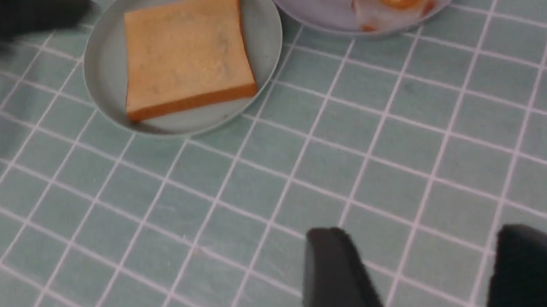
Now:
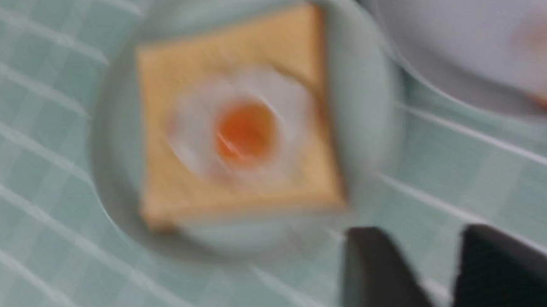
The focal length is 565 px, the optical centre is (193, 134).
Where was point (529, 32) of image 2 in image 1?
[353, 6]
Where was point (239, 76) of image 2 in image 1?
[194, 22]
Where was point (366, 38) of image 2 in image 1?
[269, 6]
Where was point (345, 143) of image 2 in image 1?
[255, 66]
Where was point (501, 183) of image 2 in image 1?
[341, 83]
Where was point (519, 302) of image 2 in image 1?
on the gripper
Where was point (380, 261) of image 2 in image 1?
on the gripper
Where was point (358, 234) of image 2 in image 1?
on the gripper
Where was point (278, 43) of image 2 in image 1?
[218, 6]
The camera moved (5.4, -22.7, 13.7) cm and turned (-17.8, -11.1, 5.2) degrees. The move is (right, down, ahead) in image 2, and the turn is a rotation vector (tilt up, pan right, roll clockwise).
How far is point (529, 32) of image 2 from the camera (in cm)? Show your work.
Match in image 1: (353, 6)
Lens distortion: small
Without the rotation = (353, 6) rotated by (17.8, 11.1, -5.2) degrees = (490, -245)
Shift in y = -245 - 32 = -277 px
Pixels from centre = -245 - 134 = -379 px
Depth = (focal length * move down - pixels from centre * move ahead) / shift = (565 * (-22.7) - (-379) * 13.7) / (-277) = (-12825.5 - (-5192.3)) / (-277) = -7633.2 / (-277) = 27.6 cm
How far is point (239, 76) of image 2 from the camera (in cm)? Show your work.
Match in image 1: (194, 22)
Lens distortion: small
Without the rotation = (194, 22) rotated by (17.8, 11.1, -5.2) degrees = (292, -189)
Shift in y = -189 - 76 = -265 px
Pixels from centre = -189 - 134 = -323 px
Depth = (focal length * move down - pixels from centre * move ahead) / shift = (565 * (-22.7) - (-323) * 13.7) / (-265) = (-12825.5 - (-4425.1)) / (-265) = -8400.4 / (-265) = 31.7 cm
